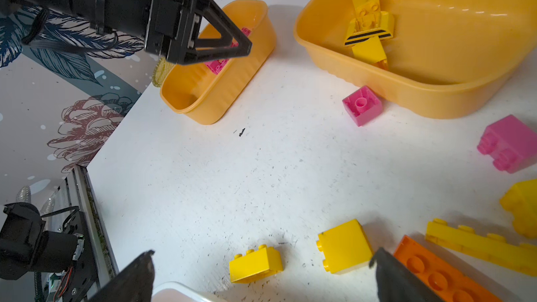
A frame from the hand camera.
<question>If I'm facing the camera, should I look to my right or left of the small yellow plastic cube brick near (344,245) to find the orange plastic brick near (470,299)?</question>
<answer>left</answer>
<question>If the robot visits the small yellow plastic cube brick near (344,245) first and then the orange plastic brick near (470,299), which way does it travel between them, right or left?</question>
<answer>right</answer>
